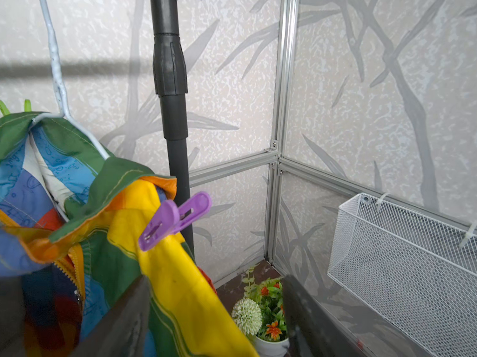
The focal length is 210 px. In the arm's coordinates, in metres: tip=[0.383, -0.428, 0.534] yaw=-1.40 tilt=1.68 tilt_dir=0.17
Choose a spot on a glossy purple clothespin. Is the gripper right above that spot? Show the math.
Glossy purple clothespin: at (199, 203)
Spot straight below the gripper: (218, 309)
Error right in the picture: about -0.009 m
Error up in the picture: about 0.023 m
Picture right, in the arm's axes = (cos(yaw), sin(yaw)) = (cos(-1.40), sin(-1.40)) = (0.170, -0.985)
Picture up, in the arm's axes = (-sin(yaw), cos(yaw)) = (0.985, 0.170)
Move = error right * picture right + error up * picture up = -0.009 * (0.170, -0.985) + 0.023 * (0.985, 0.170) = (0.021, 0.013) m
Target = tip + move = (0.383, -0.428) + (0.021, 0.013) = (0.404, -0.415) m
Distance to move = sqrt(0.021^2 + 0.013^2) = 0.025 m
Lined up (within 0.02 m)? 0.025 >= 0.02, so no
